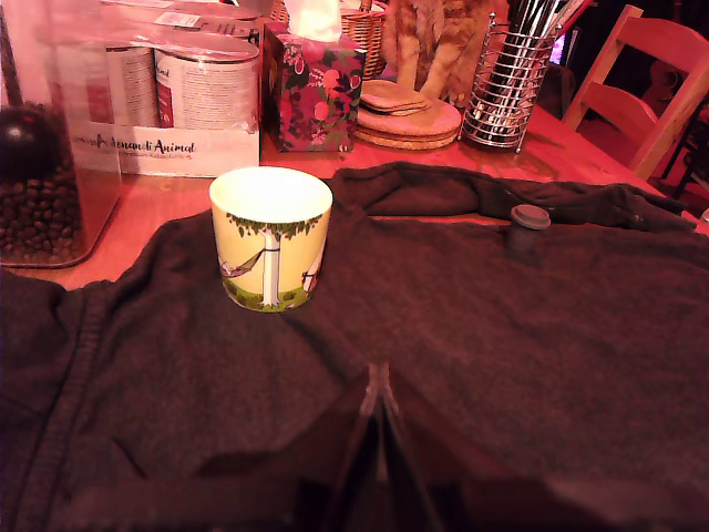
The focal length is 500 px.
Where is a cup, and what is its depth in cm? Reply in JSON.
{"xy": [281, 265], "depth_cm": 33.5}
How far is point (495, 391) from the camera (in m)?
0.323
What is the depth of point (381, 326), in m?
0.361
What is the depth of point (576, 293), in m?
0.425
